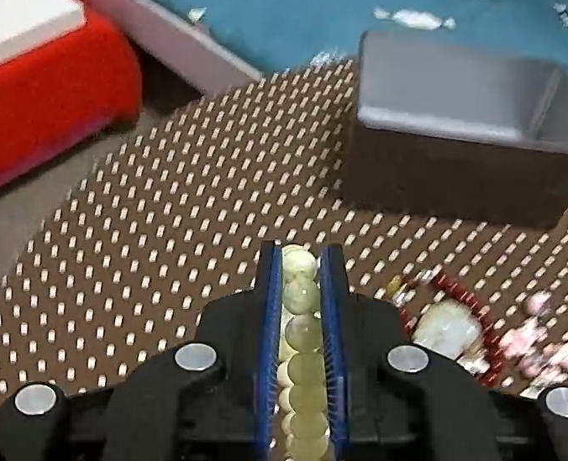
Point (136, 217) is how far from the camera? Depth: 11.6 inches.
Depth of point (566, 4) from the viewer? Close to 44.1 inches.
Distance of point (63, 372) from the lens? Somewhere near 9.2 inches.
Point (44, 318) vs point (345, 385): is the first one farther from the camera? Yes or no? yes
